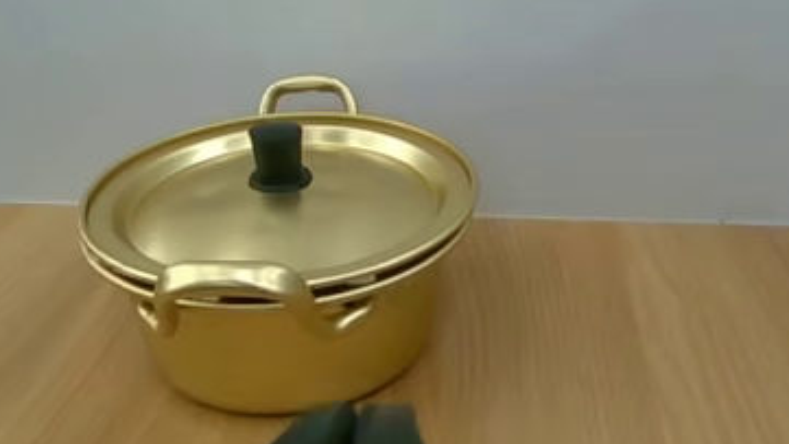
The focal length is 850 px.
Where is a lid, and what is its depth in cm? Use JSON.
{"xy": [337, 197], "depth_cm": 36.2}
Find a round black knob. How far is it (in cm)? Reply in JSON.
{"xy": [278, 165], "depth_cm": 36.1}
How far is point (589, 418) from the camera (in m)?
0.348
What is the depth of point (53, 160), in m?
0.514
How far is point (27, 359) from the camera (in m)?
0.386
